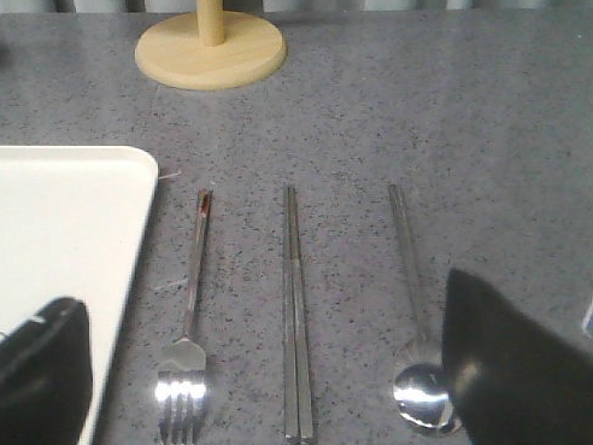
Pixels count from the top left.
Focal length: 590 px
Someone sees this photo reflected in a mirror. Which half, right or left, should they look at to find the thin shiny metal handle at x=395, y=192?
left
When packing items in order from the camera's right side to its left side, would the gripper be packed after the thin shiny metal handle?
yes
